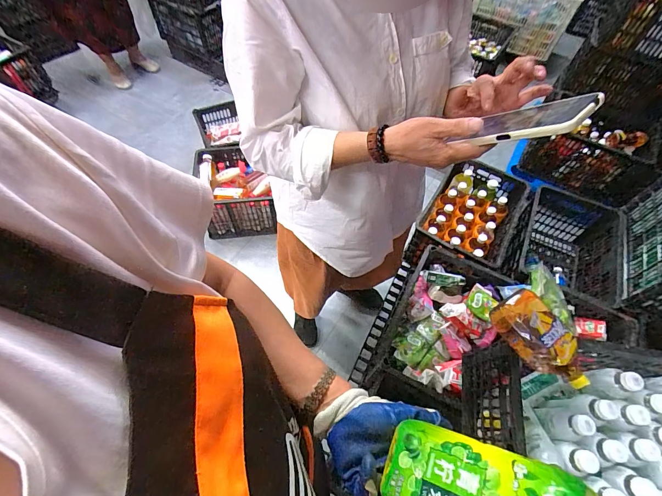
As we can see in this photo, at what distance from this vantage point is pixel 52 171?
18.5 centimetres

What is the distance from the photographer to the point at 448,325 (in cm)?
111.9

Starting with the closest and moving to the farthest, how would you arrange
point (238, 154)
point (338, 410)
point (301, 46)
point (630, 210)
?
point (338, 410)
point (301, 46)
point (630, 210)
point (238, 154)

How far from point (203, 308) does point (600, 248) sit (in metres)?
1.646

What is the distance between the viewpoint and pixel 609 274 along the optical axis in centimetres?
130.2

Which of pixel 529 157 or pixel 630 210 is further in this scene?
pixel 529 157

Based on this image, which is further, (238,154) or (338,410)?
(238,154)

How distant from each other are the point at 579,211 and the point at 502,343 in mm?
965

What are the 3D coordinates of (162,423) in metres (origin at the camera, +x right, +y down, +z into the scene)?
(-0.098, 0.102, 0.193)

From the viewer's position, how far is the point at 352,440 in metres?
0.367

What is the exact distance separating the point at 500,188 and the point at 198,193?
4.605 ft

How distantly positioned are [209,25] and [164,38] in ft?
1.634

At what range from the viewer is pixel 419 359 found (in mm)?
1085

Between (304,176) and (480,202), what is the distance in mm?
1130

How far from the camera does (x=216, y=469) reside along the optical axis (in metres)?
0.212

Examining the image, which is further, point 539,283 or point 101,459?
point 539,283

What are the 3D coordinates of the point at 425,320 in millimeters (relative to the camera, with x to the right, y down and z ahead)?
(330, 253, 1158)

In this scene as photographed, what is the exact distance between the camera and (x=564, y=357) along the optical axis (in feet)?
2.084

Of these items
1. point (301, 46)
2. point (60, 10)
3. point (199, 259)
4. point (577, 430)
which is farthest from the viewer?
point (60, 10)

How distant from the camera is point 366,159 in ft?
1.621

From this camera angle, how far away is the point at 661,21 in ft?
4.305

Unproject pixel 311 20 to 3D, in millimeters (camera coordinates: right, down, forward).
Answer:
(-27, -317, 464)

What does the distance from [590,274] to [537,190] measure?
1.340 ft
